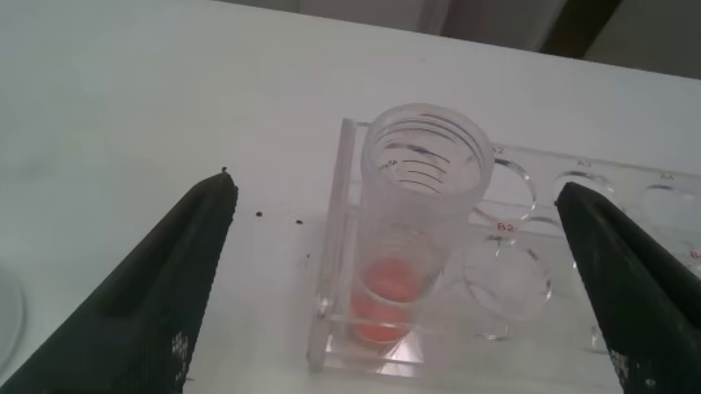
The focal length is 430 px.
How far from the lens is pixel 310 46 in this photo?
28.9cm

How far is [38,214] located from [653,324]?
239mm

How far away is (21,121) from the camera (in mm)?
229

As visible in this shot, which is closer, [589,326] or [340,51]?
[589,326]

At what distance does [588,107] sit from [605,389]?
0.190 m

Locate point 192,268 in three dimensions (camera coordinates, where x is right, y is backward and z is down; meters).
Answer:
(-0.035, -0.095, 0.016)

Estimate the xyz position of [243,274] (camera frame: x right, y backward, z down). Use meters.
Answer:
(-0.049, -0.196, 0.036)

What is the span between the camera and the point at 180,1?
29.7 centimetres

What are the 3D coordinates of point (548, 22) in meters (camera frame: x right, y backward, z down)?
(0.416, -0.882, -0.364)

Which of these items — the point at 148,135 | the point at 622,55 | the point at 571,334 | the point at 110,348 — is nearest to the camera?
the point at 110,348

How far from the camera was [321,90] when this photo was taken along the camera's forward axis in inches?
10.55

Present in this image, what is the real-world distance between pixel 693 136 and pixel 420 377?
265mm

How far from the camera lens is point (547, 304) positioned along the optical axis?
0.186m

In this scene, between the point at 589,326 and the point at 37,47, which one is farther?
the point at 37,47

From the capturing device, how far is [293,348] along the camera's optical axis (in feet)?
0.591

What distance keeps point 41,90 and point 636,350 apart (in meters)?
0.295

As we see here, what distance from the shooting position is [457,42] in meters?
0.309

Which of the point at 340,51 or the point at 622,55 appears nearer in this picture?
the point at 340,51

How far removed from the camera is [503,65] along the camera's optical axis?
0.986 feet

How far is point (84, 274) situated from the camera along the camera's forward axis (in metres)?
0.188

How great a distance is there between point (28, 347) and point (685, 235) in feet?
0.876

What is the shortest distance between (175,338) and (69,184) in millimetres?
167

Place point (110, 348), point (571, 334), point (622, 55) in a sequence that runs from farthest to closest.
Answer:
point (622, 55), point (571, 334), point (110, 348)
